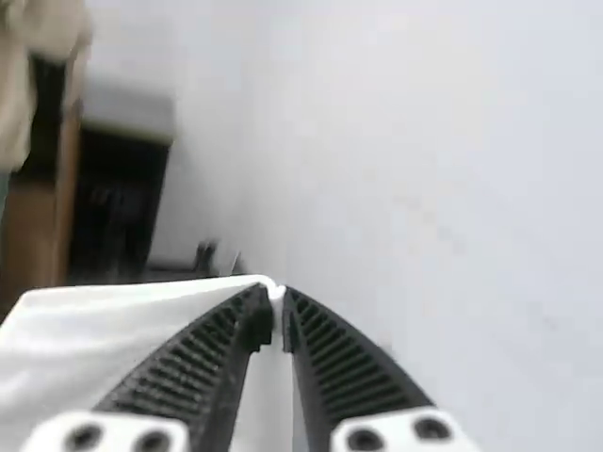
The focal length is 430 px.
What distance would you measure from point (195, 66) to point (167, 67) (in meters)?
0.082

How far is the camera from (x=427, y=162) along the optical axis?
0.608 metres

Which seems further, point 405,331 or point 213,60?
point 213,60

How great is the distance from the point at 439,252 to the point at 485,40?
0.902ft

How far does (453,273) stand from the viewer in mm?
561

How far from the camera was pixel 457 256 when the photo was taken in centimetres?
55.7

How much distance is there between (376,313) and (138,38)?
3.431 feet

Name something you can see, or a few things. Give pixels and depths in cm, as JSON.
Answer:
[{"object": "white wall", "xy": [424, 141], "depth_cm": 61.5}]

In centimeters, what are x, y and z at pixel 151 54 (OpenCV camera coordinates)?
(-42.5, -48.7, 125.9)

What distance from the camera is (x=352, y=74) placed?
76.7 centimetres

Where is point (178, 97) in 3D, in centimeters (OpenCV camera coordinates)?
(-36.2, -37.8, 132.1)

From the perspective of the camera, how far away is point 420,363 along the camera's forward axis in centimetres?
61.0

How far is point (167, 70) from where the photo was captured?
1281 millimetres

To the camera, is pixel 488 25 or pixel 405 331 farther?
pixel 405 331

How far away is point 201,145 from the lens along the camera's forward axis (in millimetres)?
1361

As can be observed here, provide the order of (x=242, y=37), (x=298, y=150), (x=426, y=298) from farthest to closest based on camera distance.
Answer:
(x=242, y=37)
(x=298, y=150)
(x=426, y=298)

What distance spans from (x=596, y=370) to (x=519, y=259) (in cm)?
12.9

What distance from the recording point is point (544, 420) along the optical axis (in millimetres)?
449
